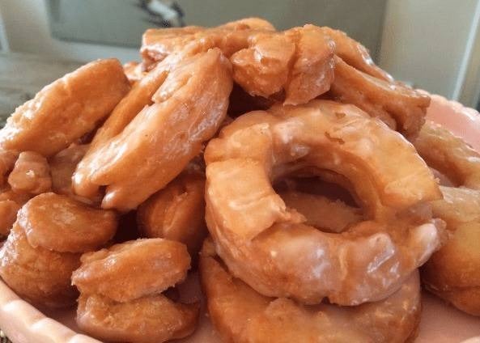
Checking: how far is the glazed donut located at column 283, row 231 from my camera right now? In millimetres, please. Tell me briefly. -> 305 millimeters.
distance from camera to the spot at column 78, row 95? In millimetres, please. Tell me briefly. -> I'd estimate 359 millimeters.
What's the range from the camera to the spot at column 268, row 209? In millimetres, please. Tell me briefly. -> Roughly 305 millimeters.
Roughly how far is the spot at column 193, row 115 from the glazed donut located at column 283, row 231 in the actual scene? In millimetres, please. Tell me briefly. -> 60 millimeters
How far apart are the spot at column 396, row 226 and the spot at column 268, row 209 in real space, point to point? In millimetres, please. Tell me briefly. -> Around 49 millimeters.
